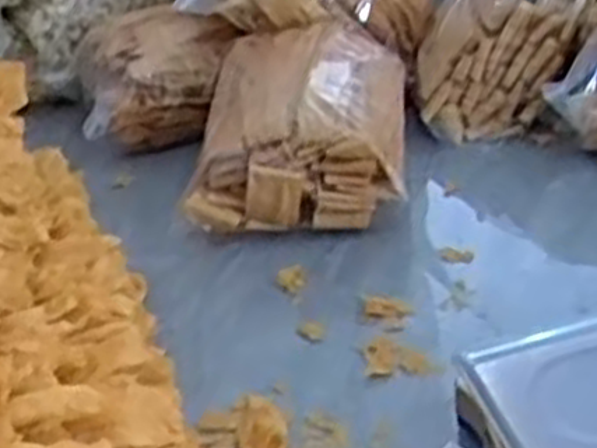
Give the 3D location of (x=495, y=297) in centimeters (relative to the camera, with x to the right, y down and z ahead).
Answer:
(26.5, 9.8, 135.6)

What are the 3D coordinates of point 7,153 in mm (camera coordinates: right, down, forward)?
(-335, -80, 1224)

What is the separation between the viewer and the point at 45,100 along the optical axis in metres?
2.051

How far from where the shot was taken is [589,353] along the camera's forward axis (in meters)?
1.094

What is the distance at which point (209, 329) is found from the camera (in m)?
1.464

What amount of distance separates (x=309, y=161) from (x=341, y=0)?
0.439 metres

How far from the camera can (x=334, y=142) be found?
4.887 feet

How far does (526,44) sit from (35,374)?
993 mm

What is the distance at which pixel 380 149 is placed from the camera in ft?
4.819

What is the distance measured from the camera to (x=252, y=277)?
1.486 metres

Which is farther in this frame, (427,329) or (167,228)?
(167,228)

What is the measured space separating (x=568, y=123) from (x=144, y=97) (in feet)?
2.413

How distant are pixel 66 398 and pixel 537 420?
0.453 metres

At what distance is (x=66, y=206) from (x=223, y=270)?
31.9 centimetres

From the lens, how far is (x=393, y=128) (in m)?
1.527

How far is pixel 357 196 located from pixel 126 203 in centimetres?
44.0

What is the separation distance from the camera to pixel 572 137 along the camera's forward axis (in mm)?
1581

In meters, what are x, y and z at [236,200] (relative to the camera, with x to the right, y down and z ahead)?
(-0.090, -0.033, 1.534)

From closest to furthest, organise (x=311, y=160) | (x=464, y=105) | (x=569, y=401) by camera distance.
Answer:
(x=569, y=401), (x=311, y=160), (x=464, y=105)

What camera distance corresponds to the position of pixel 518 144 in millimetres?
1666

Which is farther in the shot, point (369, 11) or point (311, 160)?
point (369, 11)

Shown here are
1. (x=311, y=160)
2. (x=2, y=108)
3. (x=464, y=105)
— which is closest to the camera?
(x=2, y=108)

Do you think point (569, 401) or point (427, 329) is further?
point (427, 329)
